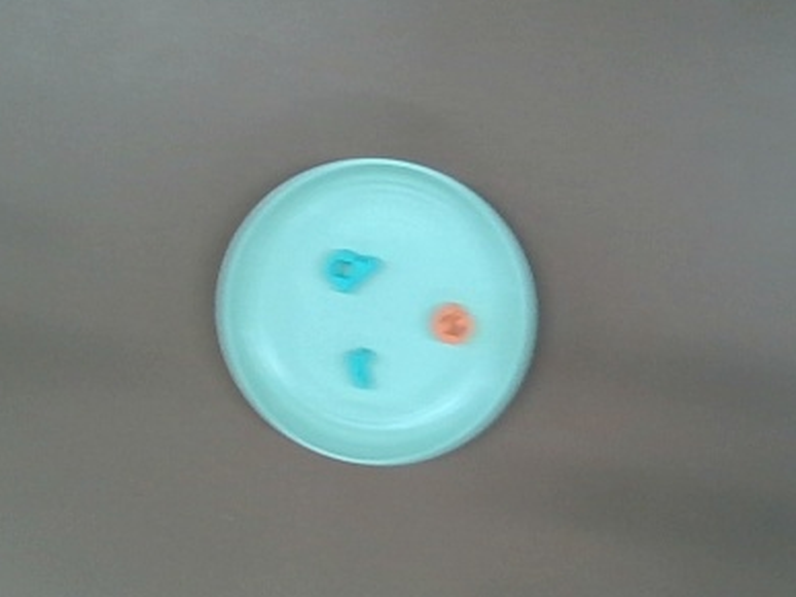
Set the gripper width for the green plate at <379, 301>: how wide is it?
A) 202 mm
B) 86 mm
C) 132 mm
A
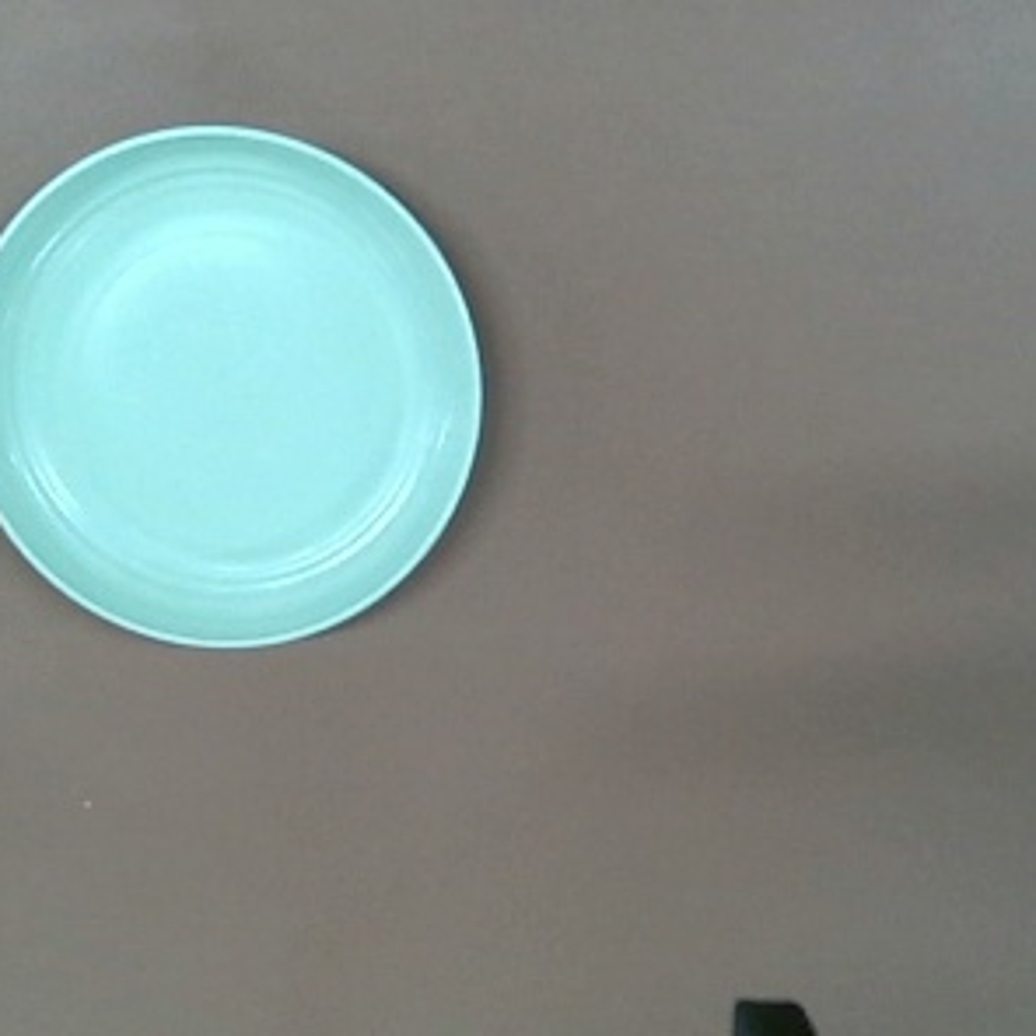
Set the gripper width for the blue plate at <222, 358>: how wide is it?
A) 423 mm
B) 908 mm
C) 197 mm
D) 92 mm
C
